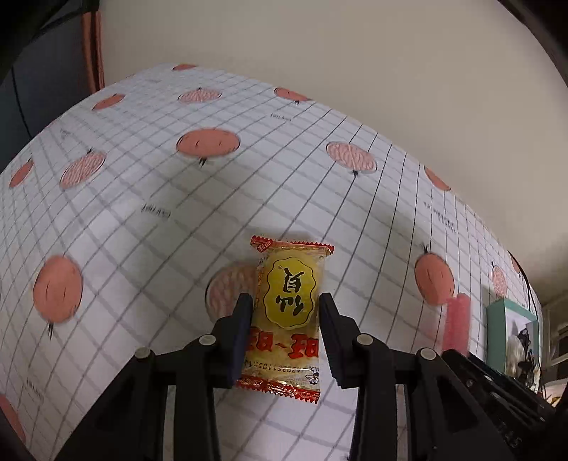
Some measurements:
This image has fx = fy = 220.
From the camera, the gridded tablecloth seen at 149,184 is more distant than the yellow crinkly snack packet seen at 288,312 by 0.060 m.
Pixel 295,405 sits 0.113 m from the camera.
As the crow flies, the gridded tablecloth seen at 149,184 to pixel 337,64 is 0.363 m.
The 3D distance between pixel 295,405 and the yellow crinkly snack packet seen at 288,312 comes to 0.068 m.
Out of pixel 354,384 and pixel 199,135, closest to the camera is pixel 354,384.
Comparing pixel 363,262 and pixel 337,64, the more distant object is pixel 337,64.
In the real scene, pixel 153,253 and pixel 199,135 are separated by 0.154 m, point to point.
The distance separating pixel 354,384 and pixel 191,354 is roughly 0.060 m.
